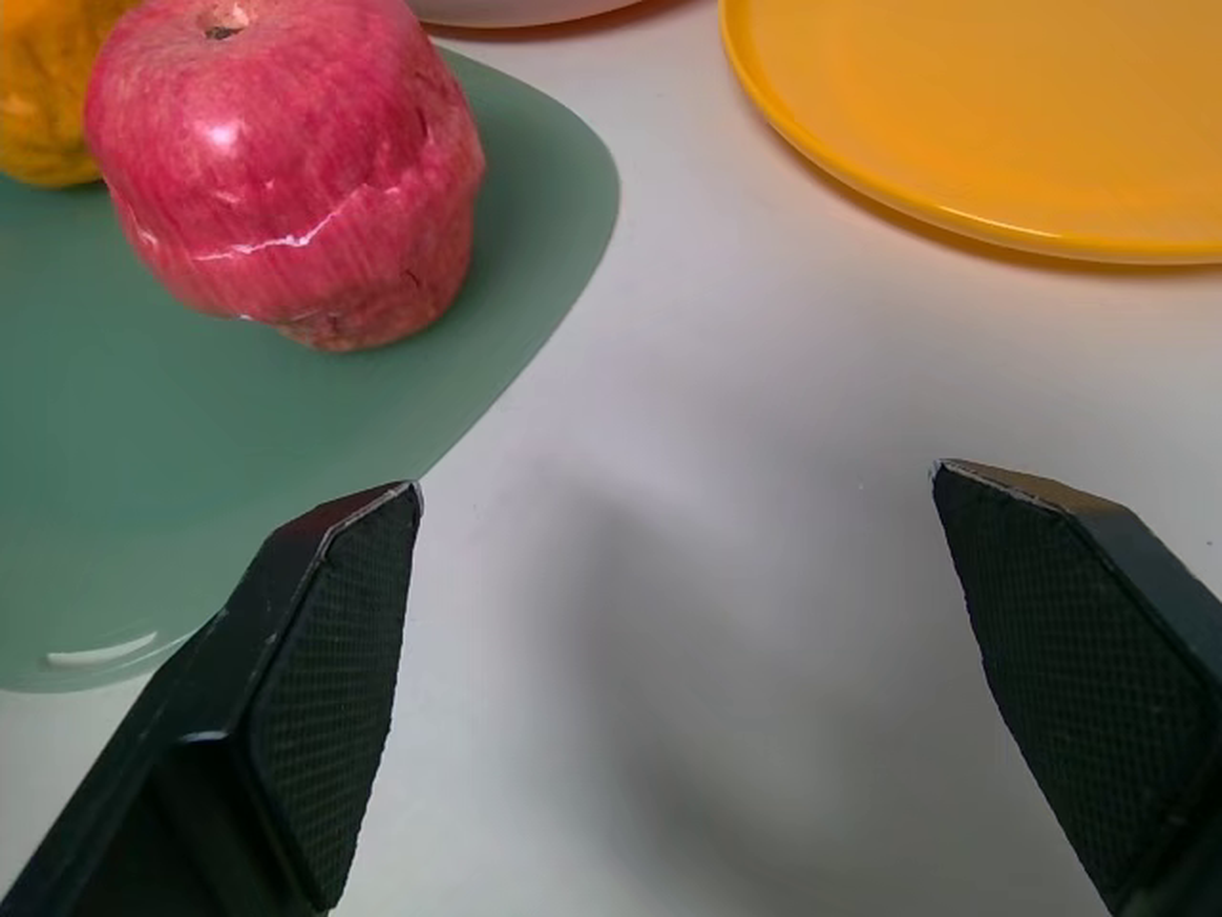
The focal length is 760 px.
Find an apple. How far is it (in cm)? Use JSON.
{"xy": [289, 170], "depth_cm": 12.9}
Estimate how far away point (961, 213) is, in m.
0.172
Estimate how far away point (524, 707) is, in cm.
13.6
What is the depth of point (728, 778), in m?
0.125
